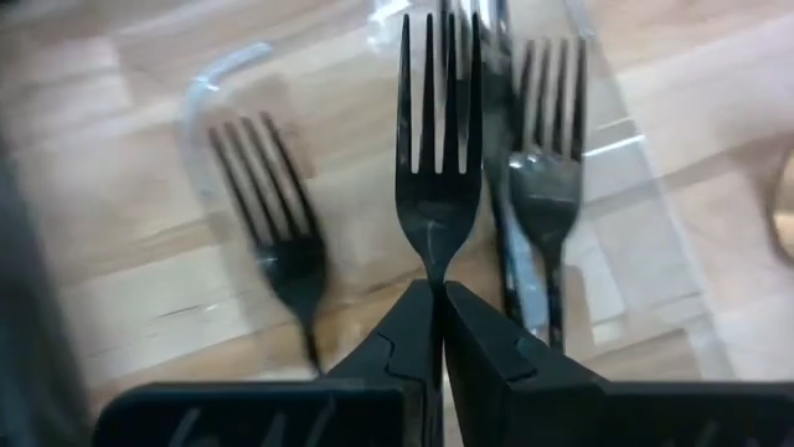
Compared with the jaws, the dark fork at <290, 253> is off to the left.
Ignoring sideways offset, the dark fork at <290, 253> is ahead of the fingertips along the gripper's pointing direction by 2.8 centimeters.
